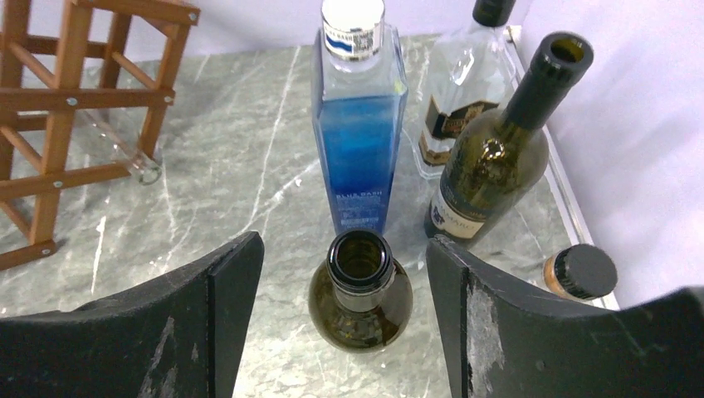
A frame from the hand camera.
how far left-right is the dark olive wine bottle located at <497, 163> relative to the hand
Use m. Right by 0.112 metres.
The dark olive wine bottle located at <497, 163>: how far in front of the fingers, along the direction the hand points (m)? 0.116 metres.
